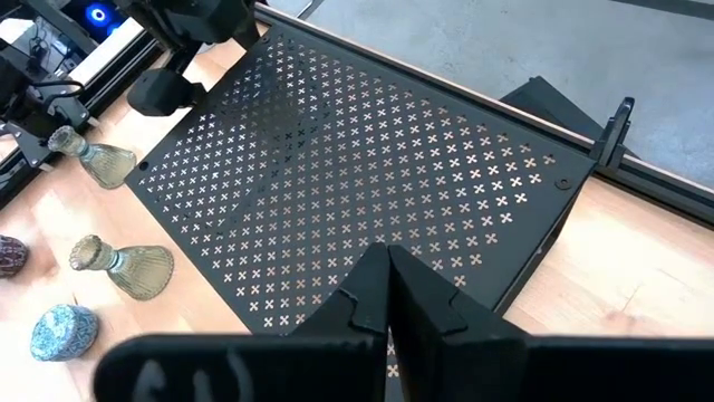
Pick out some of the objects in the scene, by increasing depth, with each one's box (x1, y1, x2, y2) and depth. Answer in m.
- black perforated metal panel: [128, 27, 592, 333], 0.287 m
- blue speckled round object: [30, 305, 98, 362], 0.406 m
- ribbed glass bottle: [70, 236, 174, 300], 0.429 m
- ribbed glass bottle: [48, 126, 136, 189], 0.534 m

